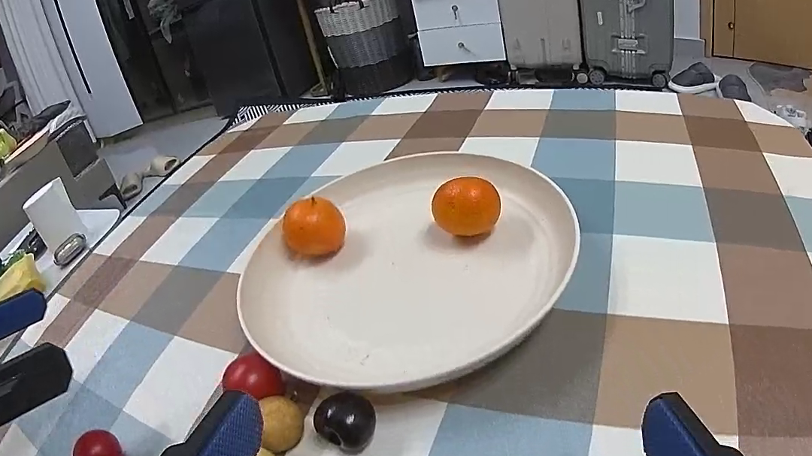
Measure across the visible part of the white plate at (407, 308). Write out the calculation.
Physical span ≈ 21.2 cm
Opposite edges: (246, 335), (573, 210)
Span in pixels = √((573 - 246)² + (335 - 210)²) = 350 px
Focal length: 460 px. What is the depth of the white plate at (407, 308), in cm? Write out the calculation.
Depth = focal length × physical span / span in pixels = 460 × 21.2 / 350 = 27.9 cm
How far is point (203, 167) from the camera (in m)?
0.531
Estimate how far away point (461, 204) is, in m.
0.289
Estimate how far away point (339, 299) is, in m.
0.292
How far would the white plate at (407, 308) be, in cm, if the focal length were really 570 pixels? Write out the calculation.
Depth = focal length × physical span / span in pixels = 570 × 21.2 / 350 = 34.5 cm
